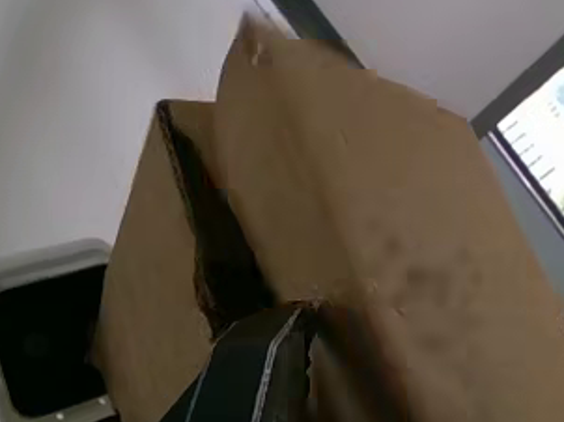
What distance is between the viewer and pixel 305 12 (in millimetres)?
892

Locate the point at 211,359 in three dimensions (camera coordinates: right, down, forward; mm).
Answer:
(-7, 16, 79)

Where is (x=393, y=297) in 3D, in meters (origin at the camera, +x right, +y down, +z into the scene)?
(0.015, 0.012, 0.098)

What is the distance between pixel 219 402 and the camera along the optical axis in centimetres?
7.3

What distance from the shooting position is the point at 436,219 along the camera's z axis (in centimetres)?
11.3

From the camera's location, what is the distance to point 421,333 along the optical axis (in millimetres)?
97

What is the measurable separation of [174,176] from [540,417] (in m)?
0.066

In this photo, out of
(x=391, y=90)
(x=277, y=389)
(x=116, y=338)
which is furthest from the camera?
(x=116, y=338)

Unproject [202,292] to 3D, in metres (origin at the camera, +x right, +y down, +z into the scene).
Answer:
(-0.012, 0.013, 0.114)

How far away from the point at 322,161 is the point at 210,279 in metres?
0.025

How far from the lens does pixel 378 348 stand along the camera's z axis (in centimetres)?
9.5

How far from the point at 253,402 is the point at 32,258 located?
15.5 centimetres

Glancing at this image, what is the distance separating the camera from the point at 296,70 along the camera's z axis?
11.1cm

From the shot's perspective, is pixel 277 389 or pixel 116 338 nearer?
pixel 277 389

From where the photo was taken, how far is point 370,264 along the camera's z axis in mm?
99

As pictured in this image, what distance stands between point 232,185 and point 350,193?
0.020 metres

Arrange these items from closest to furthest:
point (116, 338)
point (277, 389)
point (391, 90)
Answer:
1. point (277, 389)
2. point (391, 90)
3. point (116, 338)

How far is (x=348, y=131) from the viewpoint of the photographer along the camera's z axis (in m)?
0.111

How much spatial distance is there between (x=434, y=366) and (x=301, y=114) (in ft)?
0.132

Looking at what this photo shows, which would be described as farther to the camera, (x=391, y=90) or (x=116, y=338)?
(x=116, y=338)

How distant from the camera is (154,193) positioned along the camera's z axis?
0.415 ft

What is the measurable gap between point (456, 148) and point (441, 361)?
45 mm
